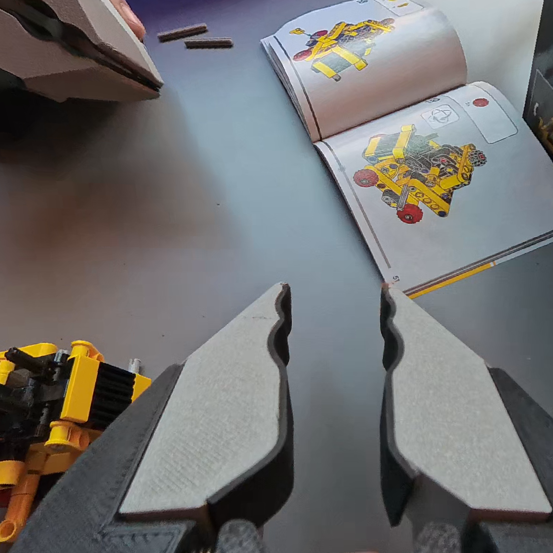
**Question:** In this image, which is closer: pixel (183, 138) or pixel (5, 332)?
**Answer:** Pixel (5, 332)

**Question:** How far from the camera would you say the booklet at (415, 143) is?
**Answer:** 204 millimeters

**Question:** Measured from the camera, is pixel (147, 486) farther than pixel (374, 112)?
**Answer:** No

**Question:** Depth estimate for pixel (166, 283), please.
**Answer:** 218 millimeters

